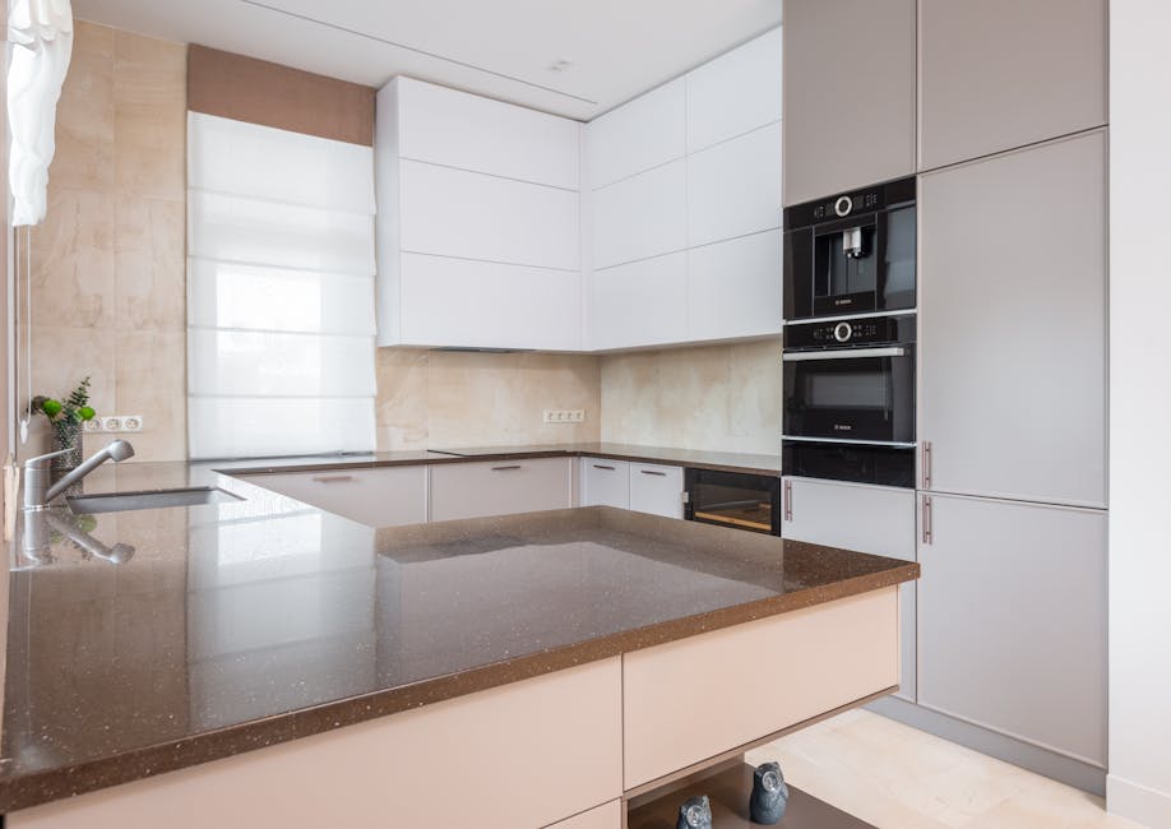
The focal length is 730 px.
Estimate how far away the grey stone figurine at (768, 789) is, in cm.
119.8
